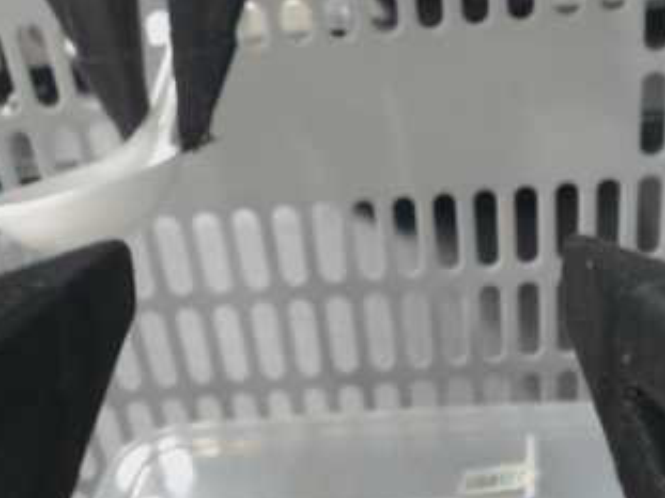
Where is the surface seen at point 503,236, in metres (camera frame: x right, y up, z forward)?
(0.051, 0.004, 0.416)

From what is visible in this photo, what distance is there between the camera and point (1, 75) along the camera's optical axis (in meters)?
0.392

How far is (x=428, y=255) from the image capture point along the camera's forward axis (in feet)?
1.373

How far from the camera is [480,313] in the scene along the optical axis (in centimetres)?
42.9

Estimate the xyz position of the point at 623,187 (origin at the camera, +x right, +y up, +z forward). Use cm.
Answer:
(8.5, 1.8, 40.8)

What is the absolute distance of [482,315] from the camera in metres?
0.430

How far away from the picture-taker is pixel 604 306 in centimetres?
14.5

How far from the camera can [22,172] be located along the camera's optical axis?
41.5 cm

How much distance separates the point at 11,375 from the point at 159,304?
0.313m

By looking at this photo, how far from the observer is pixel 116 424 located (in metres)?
0.459

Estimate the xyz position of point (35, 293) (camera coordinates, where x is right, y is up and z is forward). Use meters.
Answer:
(-0.028, -0.004, 0.129)

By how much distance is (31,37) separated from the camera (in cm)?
38.3

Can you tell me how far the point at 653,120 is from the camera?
1.291 feet
